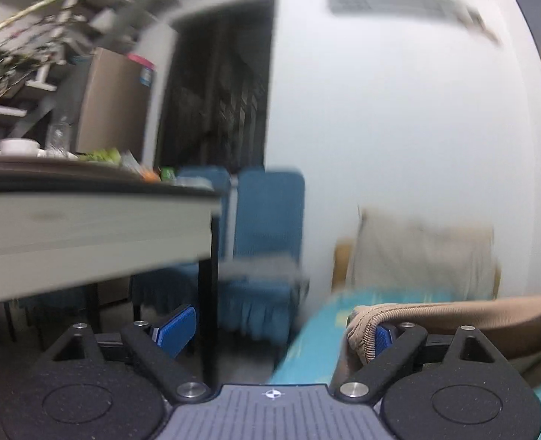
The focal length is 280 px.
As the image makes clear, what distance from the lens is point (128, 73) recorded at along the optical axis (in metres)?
1.589

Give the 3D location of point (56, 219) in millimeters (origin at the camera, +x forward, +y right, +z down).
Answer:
(377, -369, -9)

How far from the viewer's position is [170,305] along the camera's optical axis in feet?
3.889

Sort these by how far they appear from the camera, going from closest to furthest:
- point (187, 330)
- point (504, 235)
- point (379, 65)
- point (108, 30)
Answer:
point (187, 330) → point (504, 235) → point (379, 65) → point (108, 30)

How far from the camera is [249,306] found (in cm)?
107.9

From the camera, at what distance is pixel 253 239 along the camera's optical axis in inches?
57.81

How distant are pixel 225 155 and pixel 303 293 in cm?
101.0

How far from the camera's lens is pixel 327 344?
2.114ft

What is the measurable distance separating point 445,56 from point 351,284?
4.455 ft

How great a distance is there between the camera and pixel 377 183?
129.0 centimetres

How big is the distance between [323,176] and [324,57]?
713 mm

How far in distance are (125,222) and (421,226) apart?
115.7 centimetres

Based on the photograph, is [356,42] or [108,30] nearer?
[356,42]

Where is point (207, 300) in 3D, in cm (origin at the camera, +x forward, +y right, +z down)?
(84.0, -20.0, 25.3)

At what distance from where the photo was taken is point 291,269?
1277 millimetres

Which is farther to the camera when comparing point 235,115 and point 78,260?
point 235,115

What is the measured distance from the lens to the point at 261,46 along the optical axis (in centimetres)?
160.5

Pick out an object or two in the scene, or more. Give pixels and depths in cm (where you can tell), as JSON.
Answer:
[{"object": "teal bed sheet", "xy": [316, 340], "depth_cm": 66.9}, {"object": "table", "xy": [84, 221], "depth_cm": 43.2}, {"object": "tan garment", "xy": [457, 318]}]
